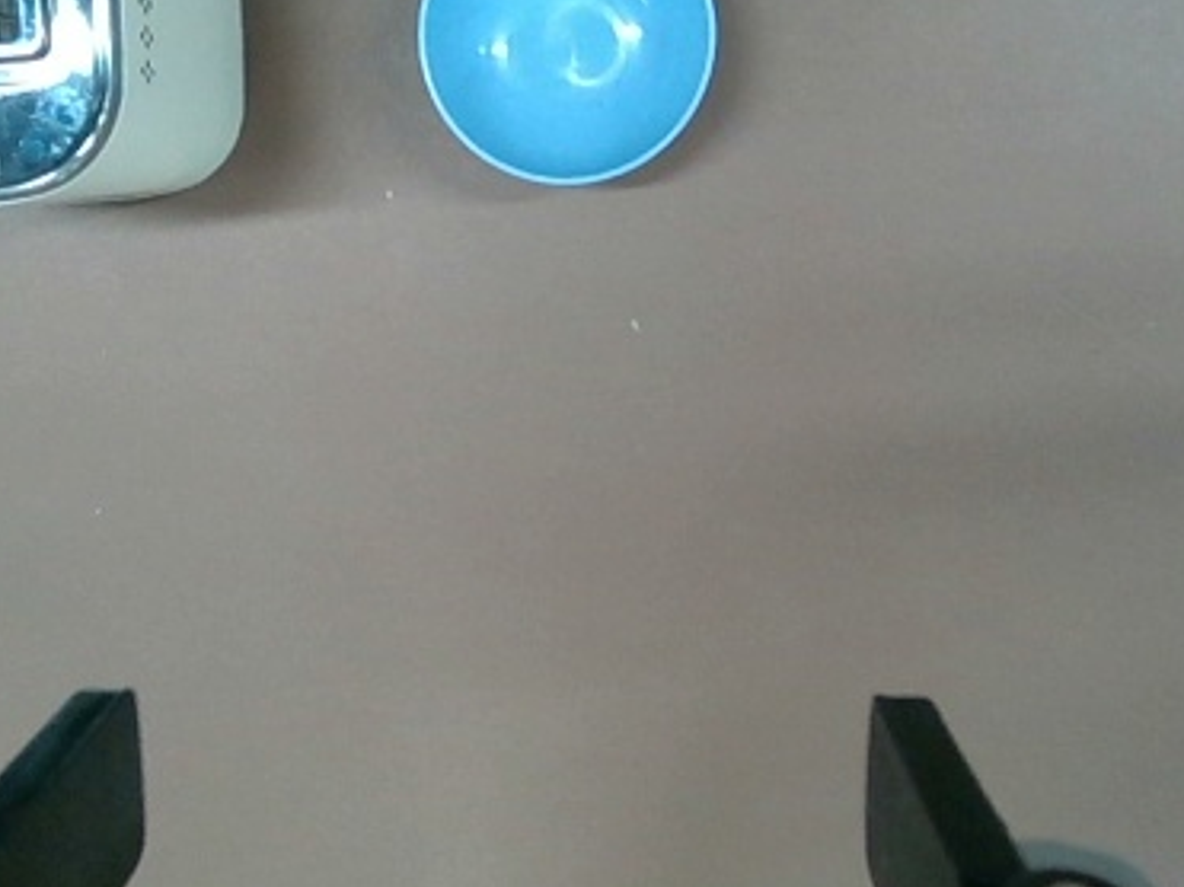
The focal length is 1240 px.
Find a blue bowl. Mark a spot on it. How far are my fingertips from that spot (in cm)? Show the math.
Where the fingertips would meet: at (503, 771), depth ≈ 16.4 cm
Blue bowl: at (566, 1), depth ≈ 59.8 cm
Ahead = object depth - fingertip depth = 59.8 - 16.4 = 43.4 cm
Right of the fingertips ≈ 0.3 cm
Down from the fingertips ≈ -20.8 cm
Distance = sqrt(ahead^2 + right^2 + down^2) = sqrt(43.4^2 + 0.3^2 + (-20.8)^2) = 48.1 cm
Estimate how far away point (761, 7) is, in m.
0.611
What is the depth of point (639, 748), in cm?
64.8
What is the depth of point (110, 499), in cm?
64.5
